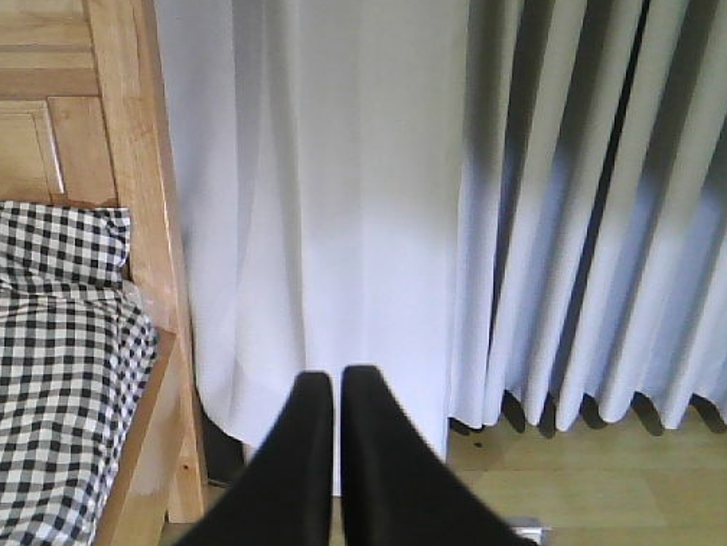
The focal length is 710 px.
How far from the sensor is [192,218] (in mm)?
1022

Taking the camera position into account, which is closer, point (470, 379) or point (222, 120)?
point (222, 120)

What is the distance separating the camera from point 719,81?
1076mm

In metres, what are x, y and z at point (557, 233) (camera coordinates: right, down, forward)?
(0.327, -0.067, 1.220)

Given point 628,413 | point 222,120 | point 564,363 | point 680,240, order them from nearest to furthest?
1. point 222,120
2. point 680,240
3. point 564,363
4. point 628,413

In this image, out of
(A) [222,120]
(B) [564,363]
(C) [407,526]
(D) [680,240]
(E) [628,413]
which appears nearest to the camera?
(C) [407,526]

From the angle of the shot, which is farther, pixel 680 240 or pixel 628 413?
pixel 628 413

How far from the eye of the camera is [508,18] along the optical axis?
0.981 metres

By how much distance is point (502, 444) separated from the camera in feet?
4.666

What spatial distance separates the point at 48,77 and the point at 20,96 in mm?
44

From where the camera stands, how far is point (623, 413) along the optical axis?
1430mm

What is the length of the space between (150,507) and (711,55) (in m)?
0.987

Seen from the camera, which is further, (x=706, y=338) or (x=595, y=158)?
(x=706, y=338)

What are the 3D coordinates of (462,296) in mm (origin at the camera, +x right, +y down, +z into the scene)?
(169, 41, 1231)

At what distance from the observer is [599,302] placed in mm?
1251

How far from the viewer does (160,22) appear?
914 millimetres

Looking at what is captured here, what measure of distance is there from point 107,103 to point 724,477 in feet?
4.096

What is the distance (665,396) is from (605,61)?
0.695 metres

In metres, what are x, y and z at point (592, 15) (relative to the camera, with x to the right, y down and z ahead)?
(0.333, -0.376, 1.046)

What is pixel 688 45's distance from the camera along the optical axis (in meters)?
1.091

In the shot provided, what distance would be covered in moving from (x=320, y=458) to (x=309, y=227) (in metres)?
0.900

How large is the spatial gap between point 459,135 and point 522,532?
66.4cm

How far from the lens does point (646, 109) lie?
3.523 ft
